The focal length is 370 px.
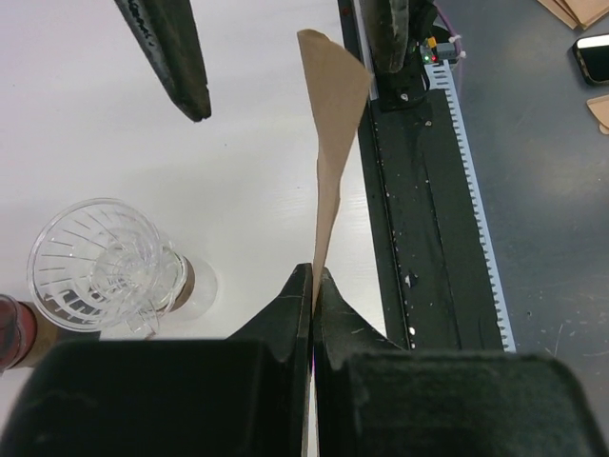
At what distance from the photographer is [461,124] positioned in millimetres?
544

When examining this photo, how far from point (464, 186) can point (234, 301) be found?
0.353 meters

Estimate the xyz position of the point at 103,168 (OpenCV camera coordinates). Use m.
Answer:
(-0.302, -0.088, 0.541)

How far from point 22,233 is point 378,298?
1.649 ft

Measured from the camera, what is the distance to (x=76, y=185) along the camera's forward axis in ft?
1.756

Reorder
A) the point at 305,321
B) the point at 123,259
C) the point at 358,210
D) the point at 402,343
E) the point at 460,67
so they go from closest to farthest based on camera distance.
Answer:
1. the point at 305,321
2. the point at 123,259
3. the point at 402,343
4. the point at 358,210
5. the point at 460,67

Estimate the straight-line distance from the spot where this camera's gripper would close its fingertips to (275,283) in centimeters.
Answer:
35.2

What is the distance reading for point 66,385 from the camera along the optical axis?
0.105ft

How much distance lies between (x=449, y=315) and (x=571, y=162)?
287 mm

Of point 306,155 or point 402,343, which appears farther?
point 306,155

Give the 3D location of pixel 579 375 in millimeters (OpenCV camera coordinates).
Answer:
(335, 181, 455)

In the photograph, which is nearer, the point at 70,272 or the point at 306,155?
the point at 70,272

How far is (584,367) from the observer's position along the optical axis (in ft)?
1.499

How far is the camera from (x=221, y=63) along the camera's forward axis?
1.915 feet

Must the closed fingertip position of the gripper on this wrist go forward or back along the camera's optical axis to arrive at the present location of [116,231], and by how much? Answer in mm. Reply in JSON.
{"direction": "forward", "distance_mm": 173}

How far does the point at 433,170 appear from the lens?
1.725 feet

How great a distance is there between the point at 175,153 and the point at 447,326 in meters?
0.447

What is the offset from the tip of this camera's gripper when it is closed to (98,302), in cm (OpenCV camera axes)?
(-17.9, 4.3, 16.3)

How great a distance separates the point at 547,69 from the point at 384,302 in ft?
1.438

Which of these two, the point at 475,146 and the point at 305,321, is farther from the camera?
the point at 475,146

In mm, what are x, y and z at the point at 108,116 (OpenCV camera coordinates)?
(-306, -172, 563)

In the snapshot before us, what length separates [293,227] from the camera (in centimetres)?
51.3

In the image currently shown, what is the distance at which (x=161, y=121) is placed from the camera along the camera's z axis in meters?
0.559

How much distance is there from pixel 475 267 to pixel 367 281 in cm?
14.4

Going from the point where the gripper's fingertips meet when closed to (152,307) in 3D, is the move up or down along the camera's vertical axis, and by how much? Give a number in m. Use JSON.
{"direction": "down", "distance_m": 0.047}

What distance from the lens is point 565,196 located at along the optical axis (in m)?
0.512

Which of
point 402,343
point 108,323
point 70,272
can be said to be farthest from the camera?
point 402,343
